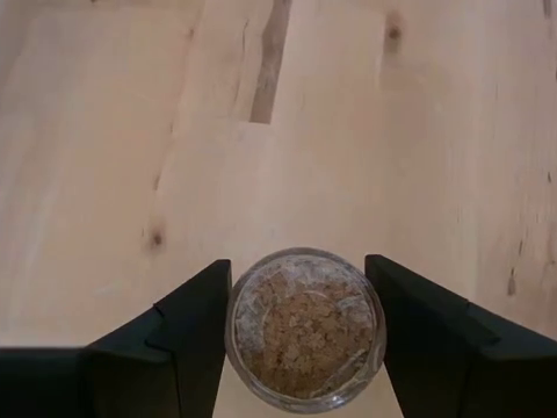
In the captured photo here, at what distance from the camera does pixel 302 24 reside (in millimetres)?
183

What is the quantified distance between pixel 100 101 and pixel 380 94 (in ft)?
0.42

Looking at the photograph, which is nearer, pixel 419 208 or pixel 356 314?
pixel 356 314

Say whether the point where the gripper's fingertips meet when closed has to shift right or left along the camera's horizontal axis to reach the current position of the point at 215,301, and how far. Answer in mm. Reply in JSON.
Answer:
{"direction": "left", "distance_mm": 20}

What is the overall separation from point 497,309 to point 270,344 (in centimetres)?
10.6

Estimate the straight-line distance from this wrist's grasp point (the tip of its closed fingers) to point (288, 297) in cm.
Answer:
2.6

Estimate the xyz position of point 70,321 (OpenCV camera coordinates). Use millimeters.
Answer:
(-84, 45, 146)

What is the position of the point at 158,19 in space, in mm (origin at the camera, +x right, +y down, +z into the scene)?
(-60, -95, 186)

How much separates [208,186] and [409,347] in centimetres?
10.7

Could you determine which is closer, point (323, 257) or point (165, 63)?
point (323, 257)

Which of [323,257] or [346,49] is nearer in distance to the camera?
[323,257]

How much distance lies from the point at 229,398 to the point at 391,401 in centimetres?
5.9

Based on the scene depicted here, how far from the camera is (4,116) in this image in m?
0.17

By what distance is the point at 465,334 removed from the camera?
6.3 cm

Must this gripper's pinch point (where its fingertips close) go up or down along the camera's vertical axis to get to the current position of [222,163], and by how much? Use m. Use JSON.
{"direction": "up", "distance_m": 0.040}

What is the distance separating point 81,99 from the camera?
175 mm

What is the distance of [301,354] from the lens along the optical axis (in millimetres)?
79

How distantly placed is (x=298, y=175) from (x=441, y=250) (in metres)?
0.07

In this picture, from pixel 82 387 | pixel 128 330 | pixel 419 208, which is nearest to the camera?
pixel 82 387

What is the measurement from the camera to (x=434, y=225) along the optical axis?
0.15m

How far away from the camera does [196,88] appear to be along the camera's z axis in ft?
0.57

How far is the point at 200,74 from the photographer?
0.579ft

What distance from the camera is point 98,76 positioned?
17.8 cm

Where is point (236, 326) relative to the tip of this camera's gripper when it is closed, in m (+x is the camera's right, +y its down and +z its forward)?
(-0.015, 0.006, -0.026)

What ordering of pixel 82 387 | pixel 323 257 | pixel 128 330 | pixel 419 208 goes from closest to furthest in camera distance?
pixel 82 387 → pixel 128 330 → pixel 323 257 → pixel 419 208

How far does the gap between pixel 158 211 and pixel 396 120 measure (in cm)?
11.1

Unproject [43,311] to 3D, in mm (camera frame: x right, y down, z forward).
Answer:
(-95, 42, 148)
